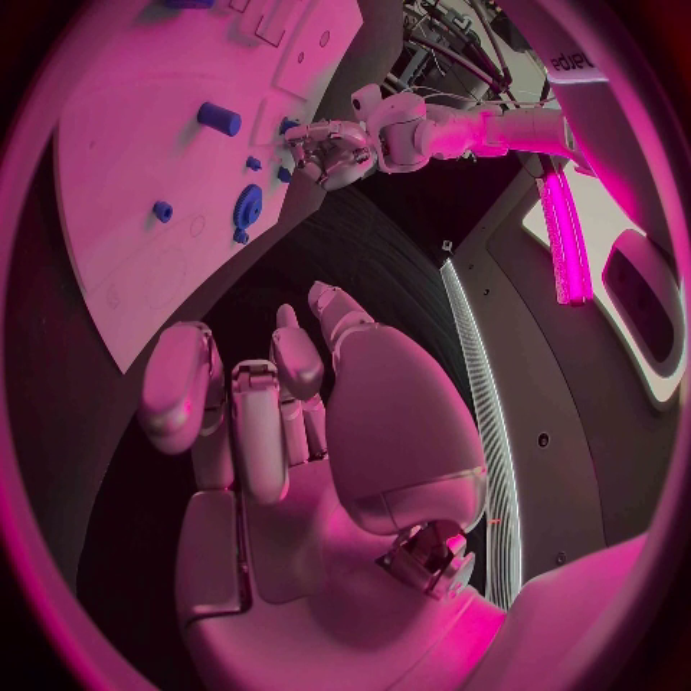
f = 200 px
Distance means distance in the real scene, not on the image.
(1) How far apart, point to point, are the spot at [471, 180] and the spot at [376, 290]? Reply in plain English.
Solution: The spot at [471, 180] and the spot at [376, 290] sit about 233.7 cm from each other.
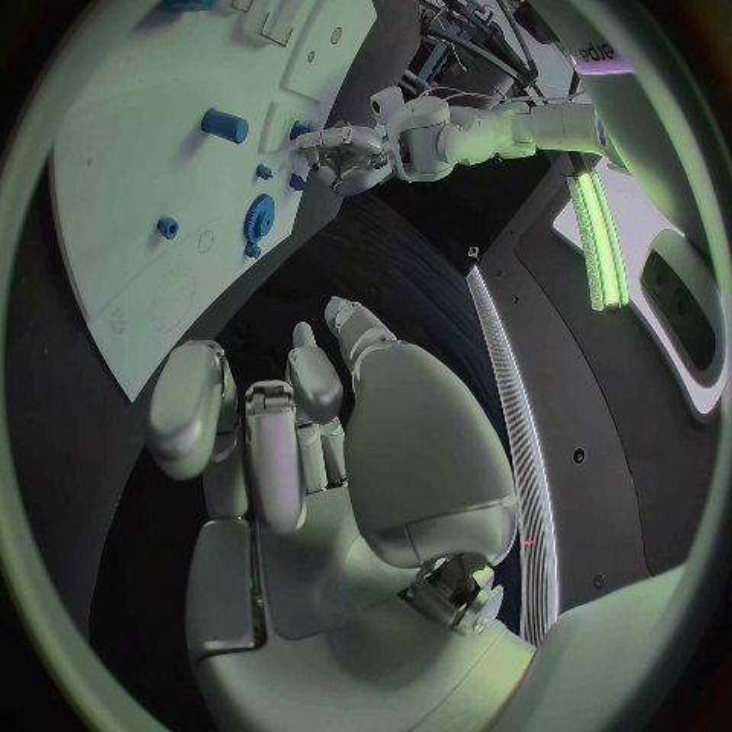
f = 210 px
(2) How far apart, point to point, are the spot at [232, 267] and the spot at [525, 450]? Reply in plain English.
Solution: The spot at [232, 267] and the spot at [525, 450] sit about 169.8 cm from each other.
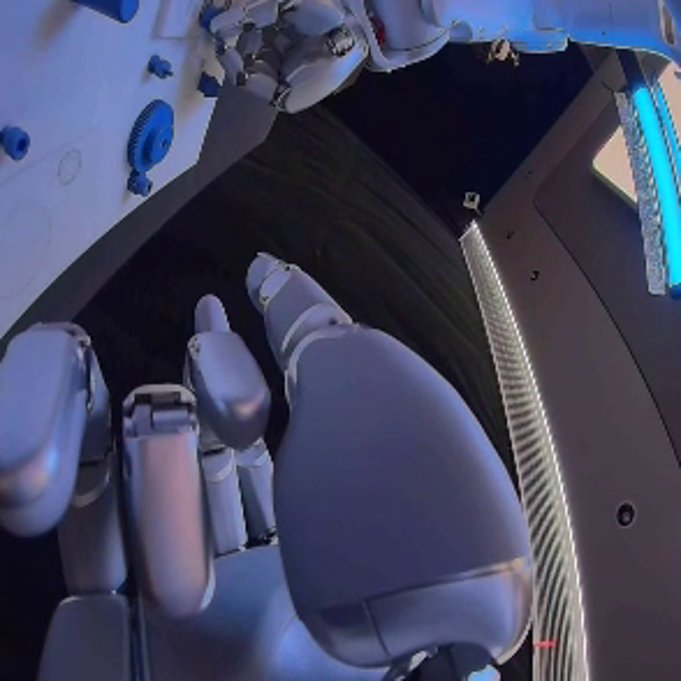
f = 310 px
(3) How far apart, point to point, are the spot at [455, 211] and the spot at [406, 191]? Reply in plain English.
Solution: The spot at [455, 211] and the spot at [406, 191] sit about 53.3 cm from each other.
